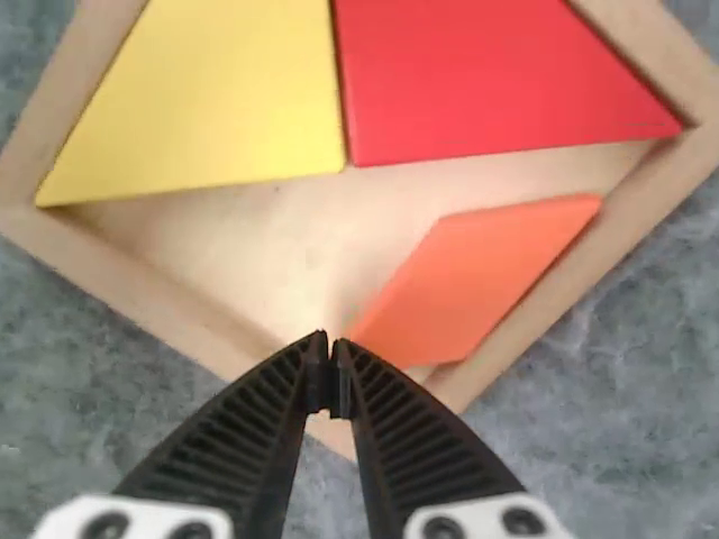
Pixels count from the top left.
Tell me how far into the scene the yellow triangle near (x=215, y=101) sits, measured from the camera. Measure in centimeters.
It's about 10.4 cm away.
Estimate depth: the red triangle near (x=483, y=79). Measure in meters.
Looks like 0.103 m.
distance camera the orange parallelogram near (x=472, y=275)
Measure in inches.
4.7 in.
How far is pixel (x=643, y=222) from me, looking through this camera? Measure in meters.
Around 0.116 m.
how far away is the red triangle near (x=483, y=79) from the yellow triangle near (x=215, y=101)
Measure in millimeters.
Close to 55 mm.
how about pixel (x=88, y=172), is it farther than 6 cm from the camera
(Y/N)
Y.
